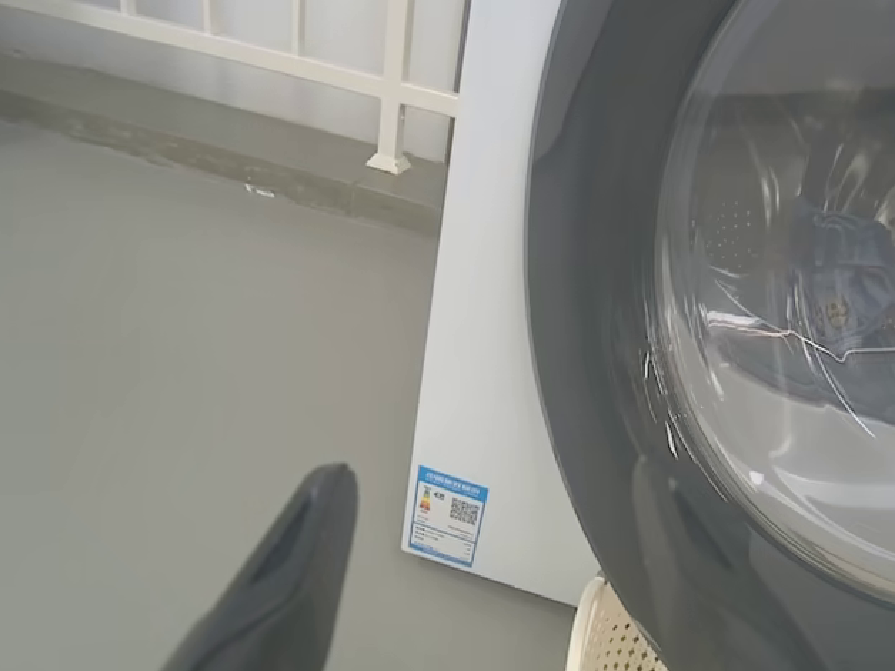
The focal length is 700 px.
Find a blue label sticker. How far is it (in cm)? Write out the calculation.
Location: (448, 497)
Edges: (412, 509), (479, 524)
Size in the image = √((479 − 412)² + (524 − 509)²) = 69 px
Real size ≈ 6.2 cm
Depth = focal length × real size / size in the image = 700 × 6.2 / 69 = 62.9 cm
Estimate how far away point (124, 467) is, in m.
0.716
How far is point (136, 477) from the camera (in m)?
0.705
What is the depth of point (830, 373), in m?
0.500
